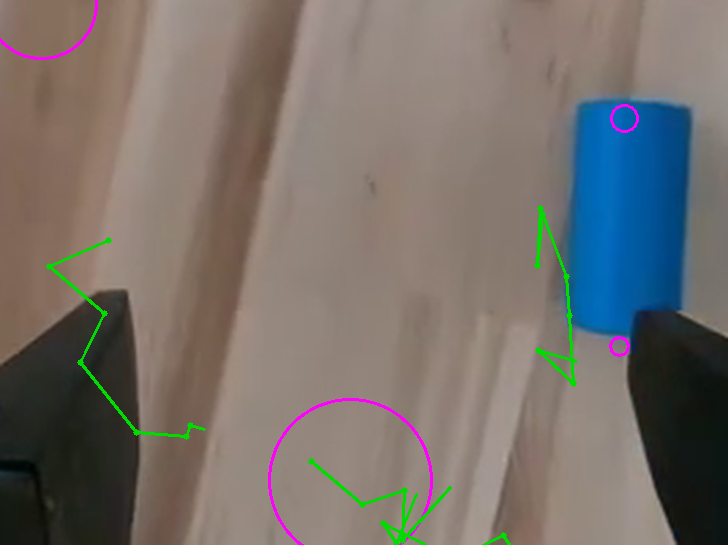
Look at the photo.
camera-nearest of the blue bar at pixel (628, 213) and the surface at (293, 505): blue bar at pixel (628, 213)
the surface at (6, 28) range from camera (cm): 26
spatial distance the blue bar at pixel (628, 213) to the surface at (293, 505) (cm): 13
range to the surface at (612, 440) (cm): 27
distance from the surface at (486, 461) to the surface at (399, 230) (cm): 7
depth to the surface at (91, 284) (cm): 27
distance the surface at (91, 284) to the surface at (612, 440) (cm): 16
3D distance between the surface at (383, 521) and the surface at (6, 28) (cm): 19
